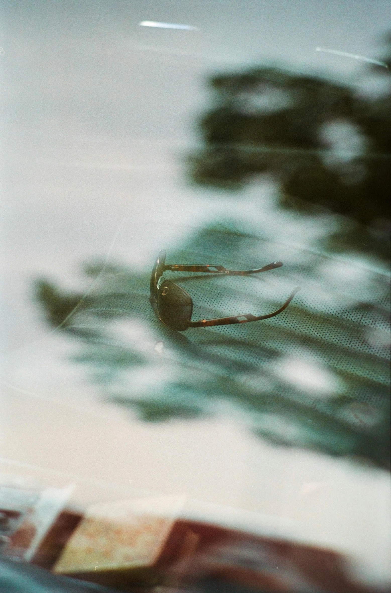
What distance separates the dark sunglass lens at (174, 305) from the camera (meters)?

0.880m

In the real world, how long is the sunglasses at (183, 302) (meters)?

0.149m

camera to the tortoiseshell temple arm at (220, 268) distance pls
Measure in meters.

0.878m

